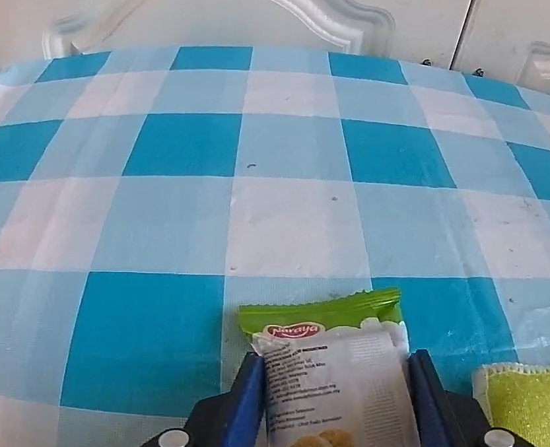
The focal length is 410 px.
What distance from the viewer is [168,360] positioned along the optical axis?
128 mm

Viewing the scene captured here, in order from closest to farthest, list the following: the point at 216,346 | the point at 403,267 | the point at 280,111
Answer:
the point at 216,346 → the point at 403,267 → the point at 280,111

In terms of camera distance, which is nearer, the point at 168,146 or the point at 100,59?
the point at 168,146

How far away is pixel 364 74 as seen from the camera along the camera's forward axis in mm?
275

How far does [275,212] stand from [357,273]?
0.148 feet

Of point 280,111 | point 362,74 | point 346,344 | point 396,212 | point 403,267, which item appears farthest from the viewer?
point 362,74

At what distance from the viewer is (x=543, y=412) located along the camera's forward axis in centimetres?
9.8

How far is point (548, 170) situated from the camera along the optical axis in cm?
21.9

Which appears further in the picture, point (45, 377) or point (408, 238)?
point (408, 238)

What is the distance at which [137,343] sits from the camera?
132 mm

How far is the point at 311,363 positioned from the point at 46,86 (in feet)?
0.897

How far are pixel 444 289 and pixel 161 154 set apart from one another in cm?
14.9

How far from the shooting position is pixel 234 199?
180 mm

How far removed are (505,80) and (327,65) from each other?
7.05 inches

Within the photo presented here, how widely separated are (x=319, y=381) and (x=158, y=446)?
5.0 cm

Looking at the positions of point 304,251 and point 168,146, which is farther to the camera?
point 168,146

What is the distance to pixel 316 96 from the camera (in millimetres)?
247

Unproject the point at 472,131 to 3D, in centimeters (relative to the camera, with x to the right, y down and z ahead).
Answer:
(12.6, -6.3, 23.7)

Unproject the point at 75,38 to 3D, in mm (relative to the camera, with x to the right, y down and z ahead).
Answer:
(-167, -152, 278)

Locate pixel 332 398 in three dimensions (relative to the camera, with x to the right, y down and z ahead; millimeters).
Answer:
(15, 47, 101)

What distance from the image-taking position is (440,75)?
11.46 inches

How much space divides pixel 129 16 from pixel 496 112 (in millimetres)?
288

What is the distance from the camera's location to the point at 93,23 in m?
0.271
